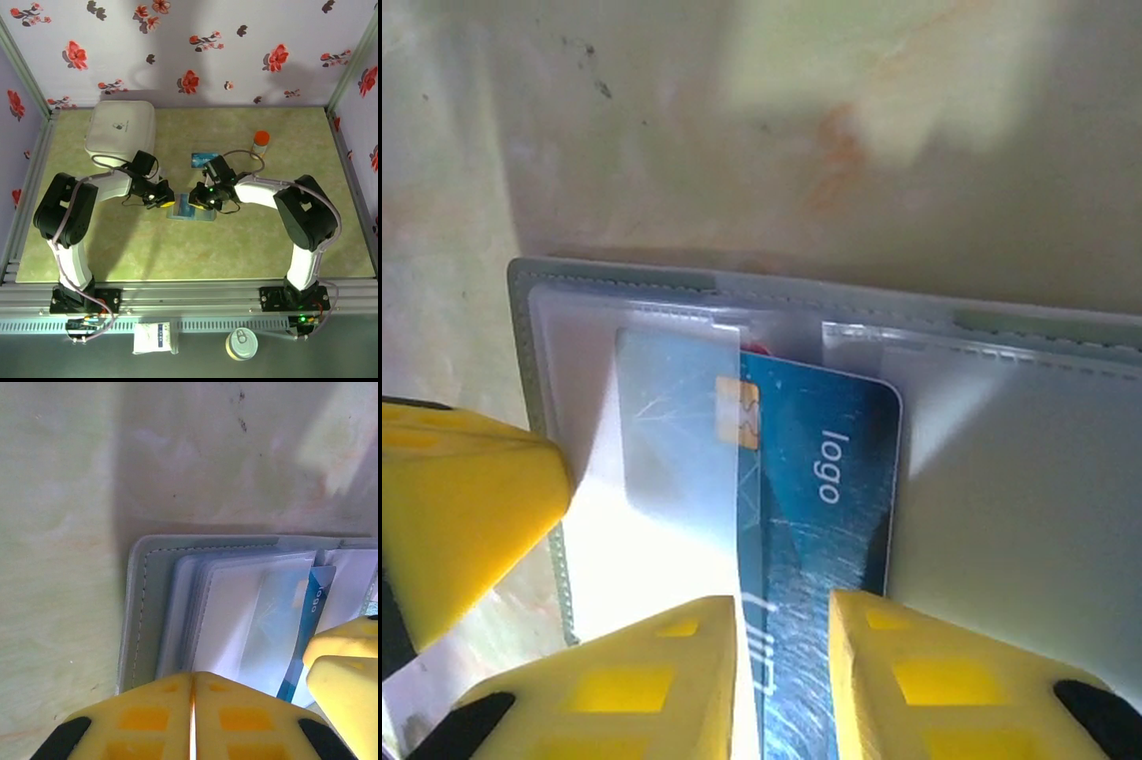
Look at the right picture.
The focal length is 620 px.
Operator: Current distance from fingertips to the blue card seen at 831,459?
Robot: 2.6 centimetres.
